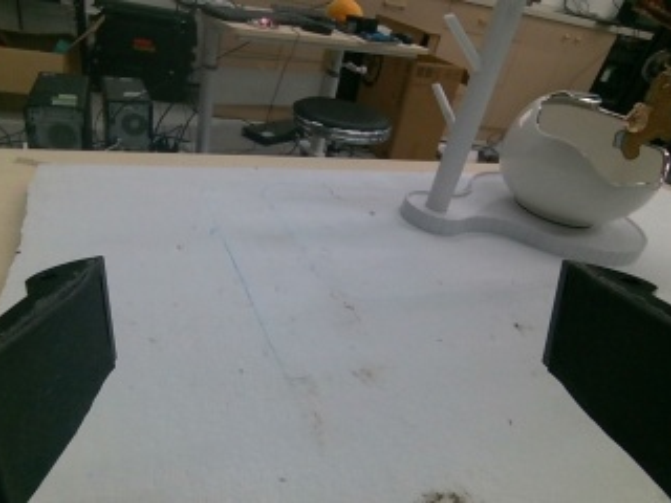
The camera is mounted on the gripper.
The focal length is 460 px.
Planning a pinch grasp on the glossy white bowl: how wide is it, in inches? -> roughly 5.0in
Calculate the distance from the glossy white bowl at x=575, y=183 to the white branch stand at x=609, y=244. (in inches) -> roughly 3.1in
